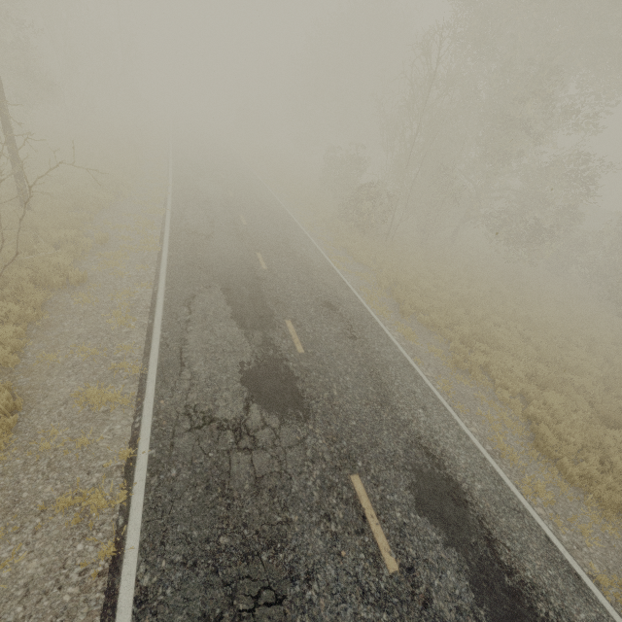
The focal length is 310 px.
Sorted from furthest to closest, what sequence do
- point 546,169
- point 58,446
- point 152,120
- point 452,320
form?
point 152,120
point 546,169
point 452,320
point 58,446

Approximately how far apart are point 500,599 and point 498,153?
66.7 ft

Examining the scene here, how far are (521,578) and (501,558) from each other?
0.35 meters

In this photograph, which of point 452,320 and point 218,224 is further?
point 218,224

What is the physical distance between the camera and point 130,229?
12.9 metres

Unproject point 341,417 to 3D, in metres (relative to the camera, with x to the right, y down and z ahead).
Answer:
(0.69, 2.39, 6.99)

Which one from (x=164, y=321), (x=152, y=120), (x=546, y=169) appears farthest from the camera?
(x=152, y=120)

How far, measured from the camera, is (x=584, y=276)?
22.9 m

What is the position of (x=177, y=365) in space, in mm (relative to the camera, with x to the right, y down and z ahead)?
(-3080, 1266, 7168)

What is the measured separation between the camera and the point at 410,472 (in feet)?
20.5

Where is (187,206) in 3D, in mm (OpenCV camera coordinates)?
(-6543, -5517, 16422)

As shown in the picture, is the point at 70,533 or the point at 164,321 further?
the point at 164,321

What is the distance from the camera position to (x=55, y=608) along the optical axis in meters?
3.76

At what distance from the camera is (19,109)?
1723cm

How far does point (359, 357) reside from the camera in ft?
29.8

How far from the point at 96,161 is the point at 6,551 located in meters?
20.7

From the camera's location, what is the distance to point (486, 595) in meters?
4.79

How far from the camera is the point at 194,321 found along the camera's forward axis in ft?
28.3

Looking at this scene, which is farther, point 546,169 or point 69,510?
point 546,169

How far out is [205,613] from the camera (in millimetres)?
3891

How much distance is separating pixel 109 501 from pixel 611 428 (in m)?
13.4
